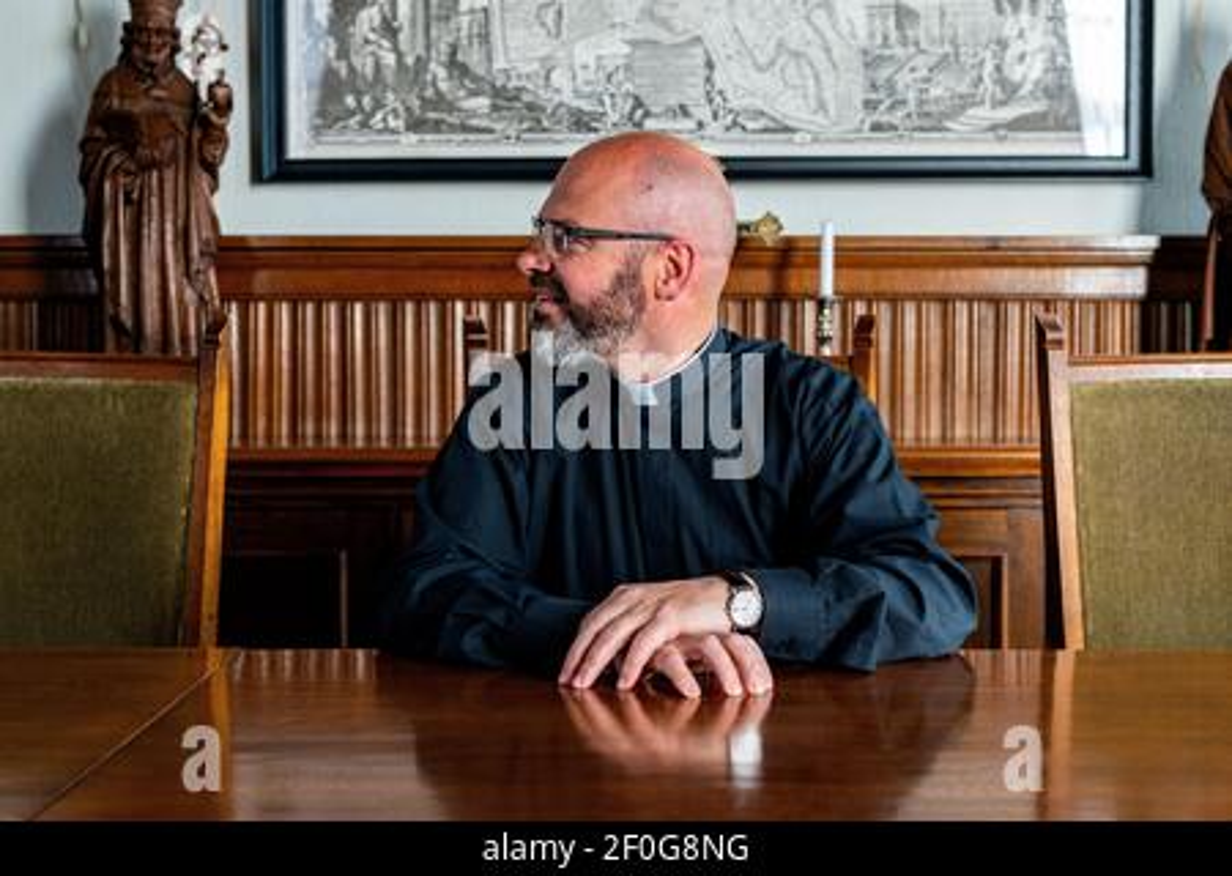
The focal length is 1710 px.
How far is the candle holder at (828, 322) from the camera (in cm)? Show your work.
Endpoints: (827, 296), (826, 356)
Actual span ≈ 14.7 cm
Span in pixels = sqrt((827 - 826)^2 + (356 - 296)^2) = 60 px
Distance from the camera = focal length * actual span / span in pixels = 1710 * 14.7 / 60 = 418.9 cm
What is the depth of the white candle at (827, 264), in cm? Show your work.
Endpoints: (827, 222), (826, 298)
Actual span ≈ 17.9 cm
Span in pixels = sqrt((827 - 826)^2 + (298 - 222)^2) = 76 px
Distance from the camera = focal length * actual span / span in pixels = 1710 * 17.9 / 76 = 402.7 cm
